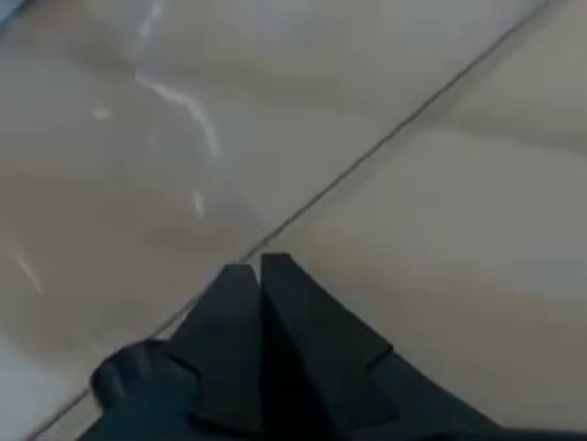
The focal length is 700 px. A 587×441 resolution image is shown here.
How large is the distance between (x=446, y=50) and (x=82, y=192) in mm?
70

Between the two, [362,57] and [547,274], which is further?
[362,57]

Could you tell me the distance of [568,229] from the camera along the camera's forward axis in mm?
102

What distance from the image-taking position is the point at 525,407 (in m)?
0.097

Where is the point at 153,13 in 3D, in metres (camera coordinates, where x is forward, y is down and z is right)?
(0.141, -0.043, -0.029)

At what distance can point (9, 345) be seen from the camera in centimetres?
12.3

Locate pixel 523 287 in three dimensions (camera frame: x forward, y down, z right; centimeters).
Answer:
(10.2, 0.9, 3.0)

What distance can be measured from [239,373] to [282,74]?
70 mm

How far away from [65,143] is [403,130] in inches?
2.63

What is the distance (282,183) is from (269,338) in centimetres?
4.0

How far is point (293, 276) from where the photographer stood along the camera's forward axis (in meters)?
0.099

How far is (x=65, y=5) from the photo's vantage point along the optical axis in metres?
0.150

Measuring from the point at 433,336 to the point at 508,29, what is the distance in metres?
0.050

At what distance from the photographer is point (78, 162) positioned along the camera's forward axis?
13.4cm

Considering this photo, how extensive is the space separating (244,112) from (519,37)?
0.152ft

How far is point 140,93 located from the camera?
136mm

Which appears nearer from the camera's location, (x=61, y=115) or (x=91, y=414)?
(x=91, y=414)

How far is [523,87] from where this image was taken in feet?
0.364

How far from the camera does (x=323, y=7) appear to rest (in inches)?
5.07

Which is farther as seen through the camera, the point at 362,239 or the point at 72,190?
the point at 72,190

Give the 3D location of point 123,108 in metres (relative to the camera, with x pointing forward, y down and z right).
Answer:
(0.136, -0.022, -0.034)
